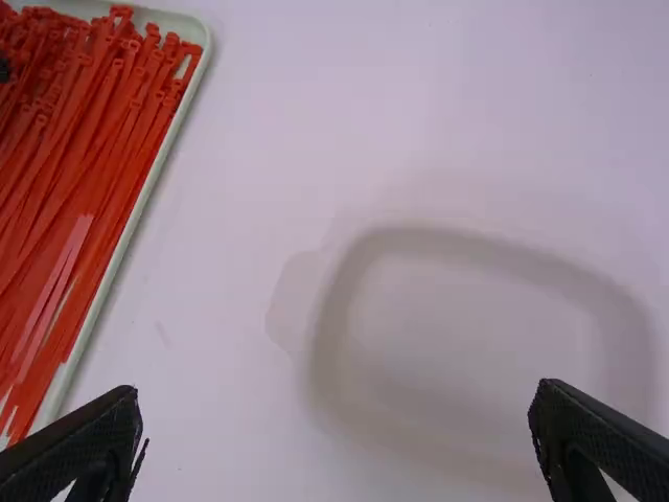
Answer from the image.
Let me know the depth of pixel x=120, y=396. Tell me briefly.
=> The camera sees pixel x=120, y=396 at a depth of 3.4 inches.
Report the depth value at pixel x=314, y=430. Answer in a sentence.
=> The distance from the camera to pixel x=314, y=430 comes out to 10.2 inches.
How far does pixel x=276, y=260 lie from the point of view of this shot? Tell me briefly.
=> The depth at pixel x=276, y=260 is 11.5 inches.
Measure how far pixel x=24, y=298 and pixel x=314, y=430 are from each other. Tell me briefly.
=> Pixel x=24, y=298 and pixel x=314, y=430 sit about 9.1 inches from each other.
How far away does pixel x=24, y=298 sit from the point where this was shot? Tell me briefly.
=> The distance between the lens and pixel x=24, y=298 is 11.7 inches.
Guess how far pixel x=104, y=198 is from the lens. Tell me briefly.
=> The picture puts pixel x=104, y=198 at a depth of 12.2 inches.
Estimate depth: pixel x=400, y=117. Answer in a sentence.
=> The distance from the camera to pixel x=400, y=117 comes out to 12.2 inches.
